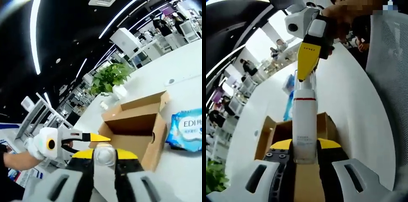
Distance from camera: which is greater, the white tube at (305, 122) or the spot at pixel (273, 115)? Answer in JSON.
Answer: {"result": "spot at pixel (273, 115)"}
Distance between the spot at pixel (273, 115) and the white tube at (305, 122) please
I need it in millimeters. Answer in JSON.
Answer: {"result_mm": 393}
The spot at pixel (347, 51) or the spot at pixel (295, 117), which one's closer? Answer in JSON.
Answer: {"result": "spot at pixel (295, 117)"}
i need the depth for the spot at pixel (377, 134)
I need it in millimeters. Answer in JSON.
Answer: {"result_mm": 162}
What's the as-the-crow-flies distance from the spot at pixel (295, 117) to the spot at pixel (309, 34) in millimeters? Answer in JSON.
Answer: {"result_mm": 111}
